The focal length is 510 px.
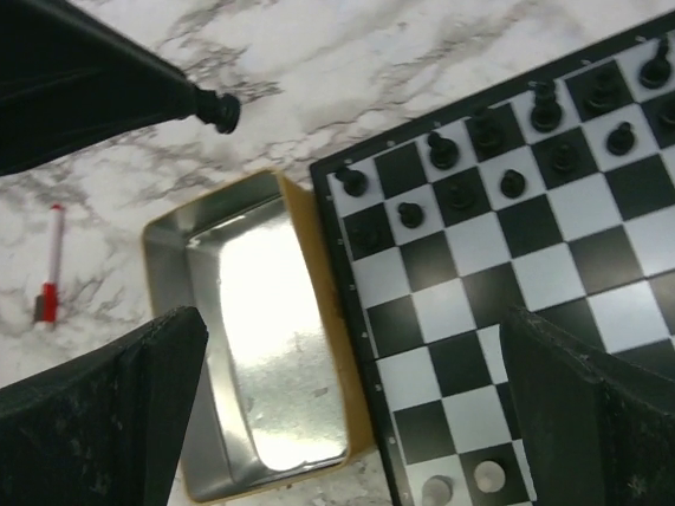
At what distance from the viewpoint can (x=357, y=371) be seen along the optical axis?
0.319m

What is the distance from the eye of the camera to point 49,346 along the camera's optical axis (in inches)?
17.82

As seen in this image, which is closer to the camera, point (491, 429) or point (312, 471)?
point (491, 429)

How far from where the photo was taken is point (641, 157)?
27.5 cm

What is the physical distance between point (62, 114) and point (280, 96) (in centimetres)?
23.5

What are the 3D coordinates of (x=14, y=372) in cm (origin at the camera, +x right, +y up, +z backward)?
(-28.3, -10.6, -46.4)

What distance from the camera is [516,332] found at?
0.130 m

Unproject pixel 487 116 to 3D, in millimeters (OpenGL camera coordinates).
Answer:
(93, 84, -312)

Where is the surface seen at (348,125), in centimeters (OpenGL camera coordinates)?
(0.8, 9.2, -37.4)

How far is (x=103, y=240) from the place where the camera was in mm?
450

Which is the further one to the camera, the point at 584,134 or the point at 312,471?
the point at 312,471

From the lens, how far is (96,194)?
46.4cm

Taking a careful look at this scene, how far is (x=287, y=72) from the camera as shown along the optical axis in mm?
404

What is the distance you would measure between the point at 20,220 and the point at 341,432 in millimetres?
373

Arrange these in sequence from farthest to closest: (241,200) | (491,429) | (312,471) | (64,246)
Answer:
1. (64,246)
2. (241,200)
3. (312,471)
4. (491,429)

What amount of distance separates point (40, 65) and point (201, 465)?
0.259 meters

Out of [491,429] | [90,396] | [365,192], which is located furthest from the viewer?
[365,192]

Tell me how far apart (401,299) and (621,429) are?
0.241m

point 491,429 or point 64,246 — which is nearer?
point 491,429

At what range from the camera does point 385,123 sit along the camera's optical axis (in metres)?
0.361

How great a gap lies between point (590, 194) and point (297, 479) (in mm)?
232

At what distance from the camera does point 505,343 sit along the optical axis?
14.2 cm
